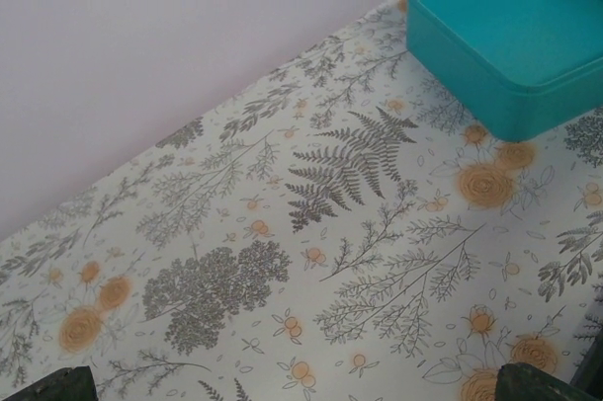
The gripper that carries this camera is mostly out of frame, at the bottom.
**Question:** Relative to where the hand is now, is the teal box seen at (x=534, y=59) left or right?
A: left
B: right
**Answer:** B

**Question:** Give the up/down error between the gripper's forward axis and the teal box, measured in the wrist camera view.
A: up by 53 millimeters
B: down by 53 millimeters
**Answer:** A

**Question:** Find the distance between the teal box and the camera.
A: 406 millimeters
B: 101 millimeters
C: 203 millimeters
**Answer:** A

